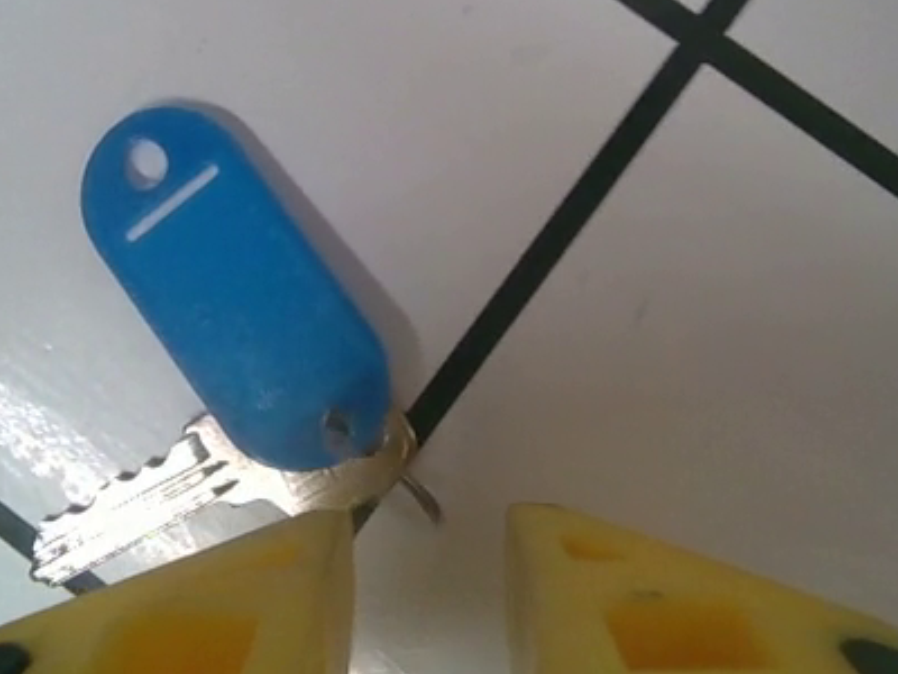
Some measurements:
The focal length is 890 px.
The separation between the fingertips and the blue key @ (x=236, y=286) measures 1.5 in.
